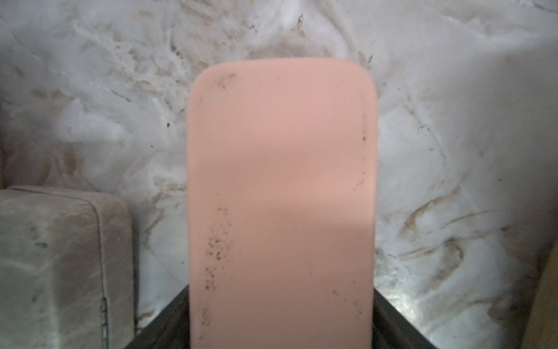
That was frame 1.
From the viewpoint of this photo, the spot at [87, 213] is 9 cm away.
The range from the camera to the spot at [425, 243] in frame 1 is 9 cm.
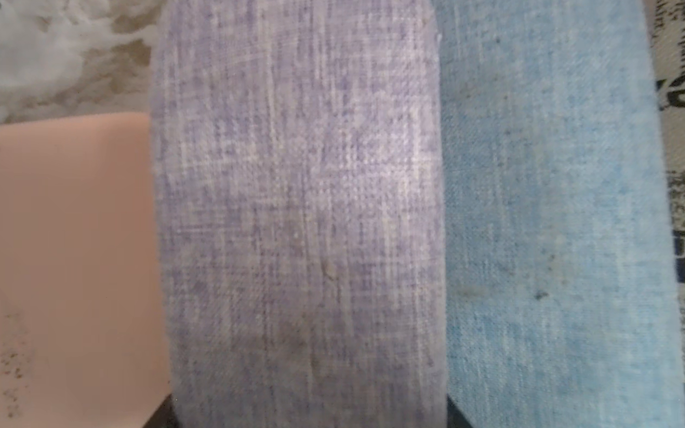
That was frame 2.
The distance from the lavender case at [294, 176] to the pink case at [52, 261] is 8 cm.
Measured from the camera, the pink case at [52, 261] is 9 cm away.
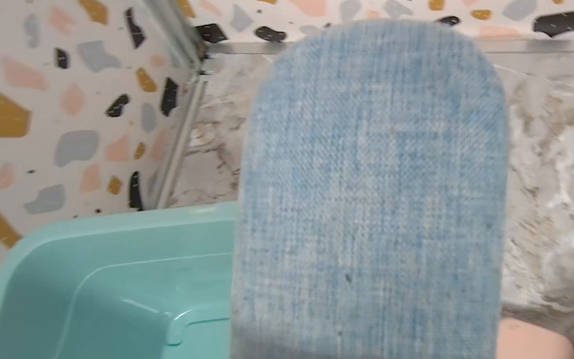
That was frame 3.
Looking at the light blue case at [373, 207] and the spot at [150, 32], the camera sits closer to the light blue case at [373, 207].
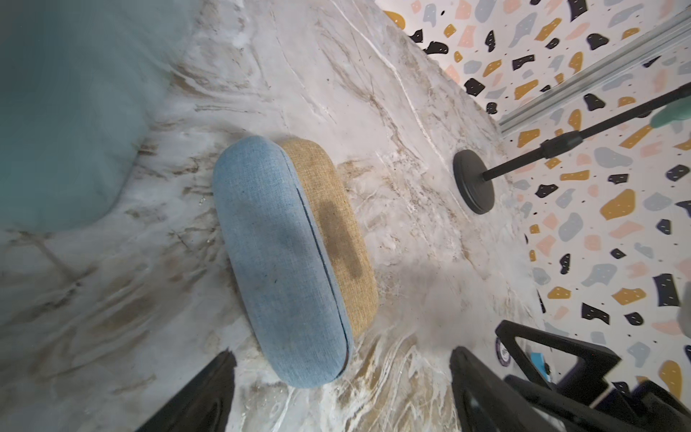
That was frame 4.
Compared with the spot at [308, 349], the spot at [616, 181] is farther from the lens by 34 cm.
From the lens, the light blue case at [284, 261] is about 15 cm away.
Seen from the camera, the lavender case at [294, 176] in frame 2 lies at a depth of 6 cm.
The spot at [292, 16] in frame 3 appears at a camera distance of 53 cm.
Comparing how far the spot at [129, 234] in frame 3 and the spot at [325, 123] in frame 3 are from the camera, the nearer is the spot at [325, 123] in frame 3.
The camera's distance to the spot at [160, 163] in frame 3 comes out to 57 cm.
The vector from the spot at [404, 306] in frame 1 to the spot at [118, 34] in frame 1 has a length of 19 cm.
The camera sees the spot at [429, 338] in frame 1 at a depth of 9 cm.
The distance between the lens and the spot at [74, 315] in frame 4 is 12 cm.
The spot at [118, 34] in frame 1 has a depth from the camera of 10 cm.
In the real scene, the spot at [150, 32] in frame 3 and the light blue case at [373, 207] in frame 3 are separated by 55 cm, point to point.
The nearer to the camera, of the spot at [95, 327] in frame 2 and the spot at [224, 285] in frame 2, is the spot at [224, 285] in frame 2.
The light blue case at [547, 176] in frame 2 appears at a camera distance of 8 cm.
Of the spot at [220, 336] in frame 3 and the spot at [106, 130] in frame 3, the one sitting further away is the spot at [106, 130] in frame 3.
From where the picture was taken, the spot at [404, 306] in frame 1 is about 9 cm away.
